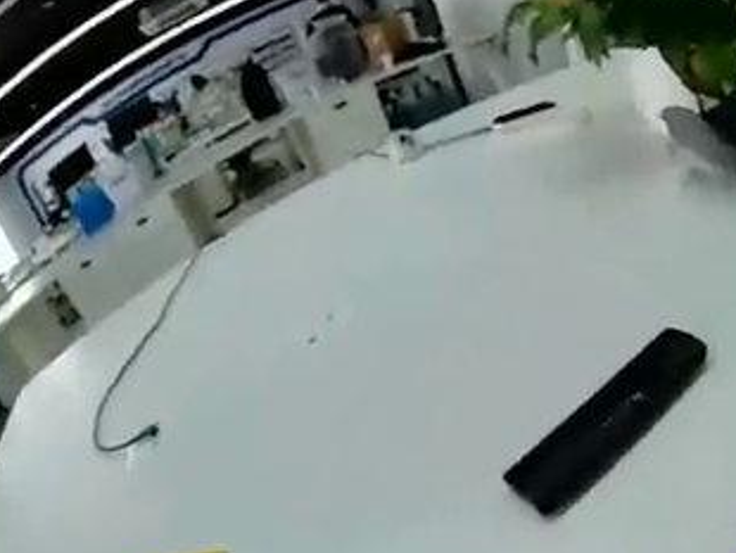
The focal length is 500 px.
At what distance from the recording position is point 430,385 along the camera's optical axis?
14.36 inches

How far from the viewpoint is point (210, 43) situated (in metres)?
5.187

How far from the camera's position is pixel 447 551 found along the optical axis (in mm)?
243

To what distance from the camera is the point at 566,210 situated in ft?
1.619

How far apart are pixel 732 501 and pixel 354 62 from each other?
3.323 metres

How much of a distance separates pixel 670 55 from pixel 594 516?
0.473 metres

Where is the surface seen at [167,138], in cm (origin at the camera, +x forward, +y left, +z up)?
(439.5, 195.7, 129.5)

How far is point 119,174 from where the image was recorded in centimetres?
309.3

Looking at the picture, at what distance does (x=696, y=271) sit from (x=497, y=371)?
177 mm

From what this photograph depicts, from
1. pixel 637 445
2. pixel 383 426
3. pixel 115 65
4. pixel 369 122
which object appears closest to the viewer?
pixel 637 445

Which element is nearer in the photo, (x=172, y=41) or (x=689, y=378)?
(x=689, y=378)

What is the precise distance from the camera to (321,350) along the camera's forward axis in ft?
1.570

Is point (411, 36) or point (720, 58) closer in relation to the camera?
point (720, 58)

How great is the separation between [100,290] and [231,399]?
7.885 ft

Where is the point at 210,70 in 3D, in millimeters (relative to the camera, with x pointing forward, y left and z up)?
(5208, 1899, 2320)

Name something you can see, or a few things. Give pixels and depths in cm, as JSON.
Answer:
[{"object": "black remote", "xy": [606, 416], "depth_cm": 25.3}]

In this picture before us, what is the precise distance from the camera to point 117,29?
4874 millimetres

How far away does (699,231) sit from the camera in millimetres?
365
